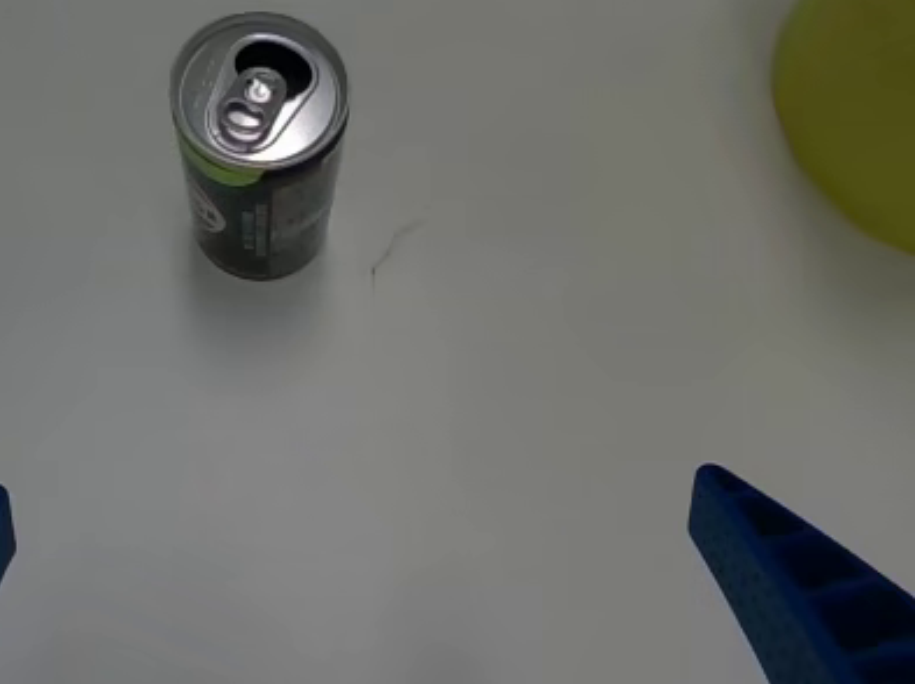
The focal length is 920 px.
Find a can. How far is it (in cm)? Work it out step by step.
Position in the image: (261, 126)
Endpoints: (180, 145), (341, 145)
Span in the image = 341 - 180 = 161 px
Actual span ≈ 4.5 cm
Distance from the camera = focal length * actual span / span in the image = 920 * 4.5 / 161 = 25.7 cm
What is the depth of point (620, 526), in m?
0.325
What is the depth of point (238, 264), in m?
0.328
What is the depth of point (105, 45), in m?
0.370
